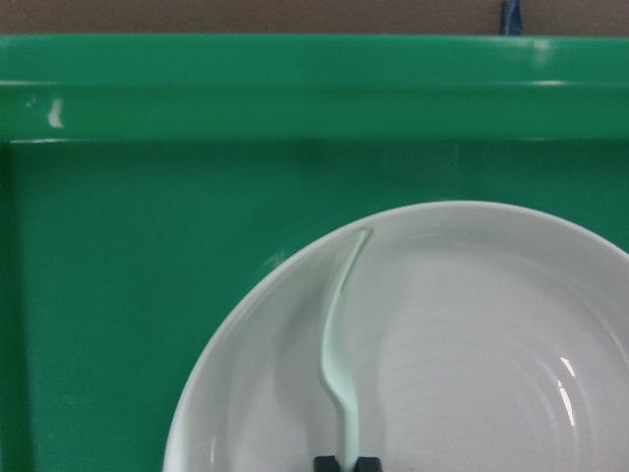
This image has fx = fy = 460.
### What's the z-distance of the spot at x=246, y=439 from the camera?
Approximately 15.4 cm.

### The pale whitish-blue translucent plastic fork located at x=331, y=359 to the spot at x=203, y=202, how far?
About 6.8 cm, straight-line.

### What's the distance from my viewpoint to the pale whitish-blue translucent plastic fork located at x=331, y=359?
Its depth is about 15.3 cm.

